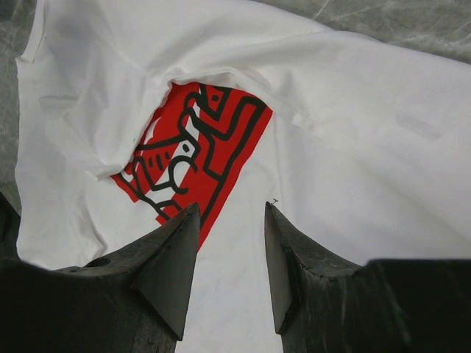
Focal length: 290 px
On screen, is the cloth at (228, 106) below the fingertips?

no

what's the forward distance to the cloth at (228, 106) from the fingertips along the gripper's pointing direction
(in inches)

5.8 inches

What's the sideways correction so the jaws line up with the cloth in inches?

left 0.3 inches

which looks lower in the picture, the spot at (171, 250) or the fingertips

the spot at (171, 250)

